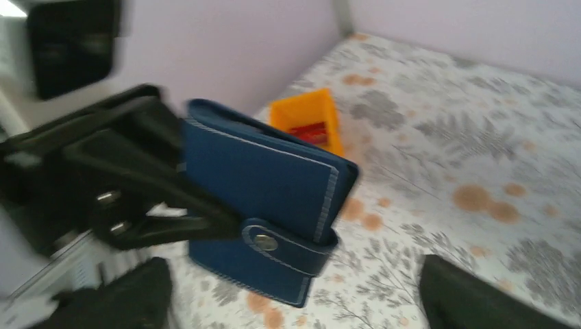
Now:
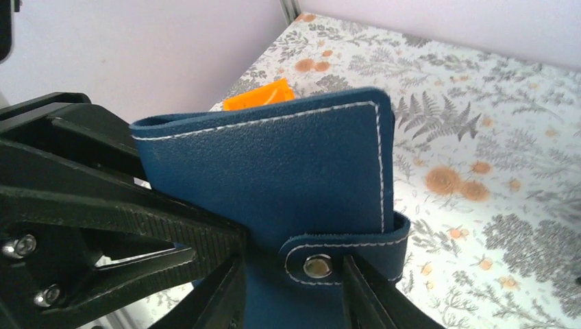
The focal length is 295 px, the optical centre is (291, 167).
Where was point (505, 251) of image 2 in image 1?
[530, 277]
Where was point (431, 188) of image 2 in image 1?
[458, 204]
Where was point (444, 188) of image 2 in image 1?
[471, 205]
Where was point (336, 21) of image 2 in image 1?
[387, 42]
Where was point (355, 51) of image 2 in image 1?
[402, 70]
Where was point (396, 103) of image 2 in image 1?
[435, 121]
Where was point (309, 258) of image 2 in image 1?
moved
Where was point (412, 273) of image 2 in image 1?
hidden
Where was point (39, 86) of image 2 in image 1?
[125, 73]
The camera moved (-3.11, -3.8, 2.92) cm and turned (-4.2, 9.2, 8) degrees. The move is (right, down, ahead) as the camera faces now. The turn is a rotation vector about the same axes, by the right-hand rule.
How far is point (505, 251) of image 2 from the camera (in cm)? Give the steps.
Match in image 1: (530, 277)
Lens distortion: small
Without the rotation = (530, 277) rotated by (4.2, -9.2, -8) degrees = (466, 216)
Disparity in x = 466 − 505 = -39 px
Pixels from centre = 466 − 291 = 175 px
Depth = (focal length × move right − pixels from centre × move ahead) ÷ disparity = (295 × (-3.11) − 175 × 2.92) ÷ (-39) = (-917.45 − 511) ÷ (-39) = -1428.45 ÷ (-39) = 36.6 cm
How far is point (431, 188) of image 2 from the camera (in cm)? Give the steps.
Match in image 1: (458, 204)
Lens distortion: small
Without the rotation = (458, 204) rotated by (4.2, -9.2, -8) degrees = (402, 162)
Disparity in x = 402 − 431 = -29 px
Pixels from centre = 402 − 291 = 111 px
Depth = (focal length × move right − pixels from centre × move ahead) ÷ disparity = (295 × (-3.11) − 111 × 2.92) ÷ (-29) = (-917.45 − 324.12) ÷ (-29) = -1241.57 ÷ (-29) = 42.8 cm
